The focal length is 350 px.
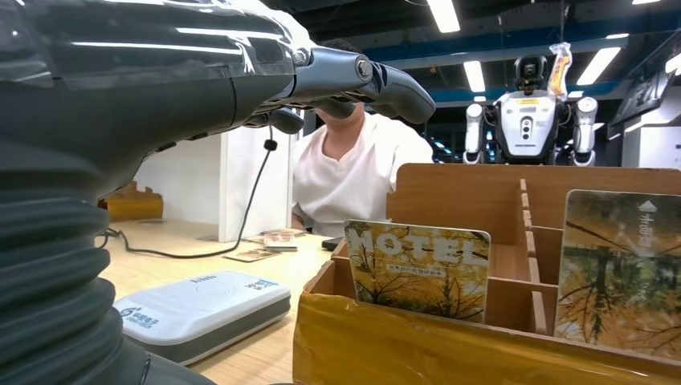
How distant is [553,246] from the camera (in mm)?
180

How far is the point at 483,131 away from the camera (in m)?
1.949

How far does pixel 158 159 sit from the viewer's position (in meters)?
0.943

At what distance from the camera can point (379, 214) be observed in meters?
0.958
